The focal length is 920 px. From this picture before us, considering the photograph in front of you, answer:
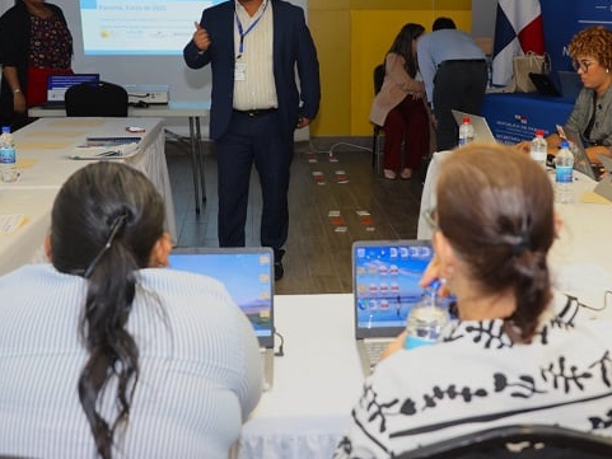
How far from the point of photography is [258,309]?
2.10m

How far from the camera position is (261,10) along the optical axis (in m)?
4.82

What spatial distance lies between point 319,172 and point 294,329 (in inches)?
233

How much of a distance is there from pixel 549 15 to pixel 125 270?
314 inches

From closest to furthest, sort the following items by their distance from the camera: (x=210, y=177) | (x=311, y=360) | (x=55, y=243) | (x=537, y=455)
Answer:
(x=537, y=455), (x=55, y=243), (x=311, y=360), (x=210, y=177)

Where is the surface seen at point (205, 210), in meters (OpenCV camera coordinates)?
(-0.72, -0.14, 6.66)

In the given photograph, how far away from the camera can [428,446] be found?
3.95 ft

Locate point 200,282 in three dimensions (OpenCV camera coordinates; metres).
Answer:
(-0.17, 0.09, 1.49)

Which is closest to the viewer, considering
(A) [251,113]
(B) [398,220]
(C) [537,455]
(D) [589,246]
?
(C) [537,455]

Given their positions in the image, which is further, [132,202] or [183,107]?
[183,107]

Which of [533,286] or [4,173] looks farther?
[4,173]

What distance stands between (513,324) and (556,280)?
118 millimetres

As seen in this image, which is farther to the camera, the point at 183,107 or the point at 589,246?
the point at 183,107

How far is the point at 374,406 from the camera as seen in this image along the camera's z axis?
132 cm

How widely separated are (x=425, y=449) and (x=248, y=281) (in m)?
0.95

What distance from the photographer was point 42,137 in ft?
17.3

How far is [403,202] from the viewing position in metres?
6.93

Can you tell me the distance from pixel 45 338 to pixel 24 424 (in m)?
0.13

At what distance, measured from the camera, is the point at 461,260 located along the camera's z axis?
1334 millimetres

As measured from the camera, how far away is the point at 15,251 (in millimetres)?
3126

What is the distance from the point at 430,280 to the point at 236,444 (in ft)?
1.71

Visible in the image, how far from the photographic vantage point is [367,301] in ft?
7.16

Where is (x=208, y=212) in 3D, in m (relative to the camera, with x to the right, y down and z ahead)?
(-0.69, -0.12, 6.59)
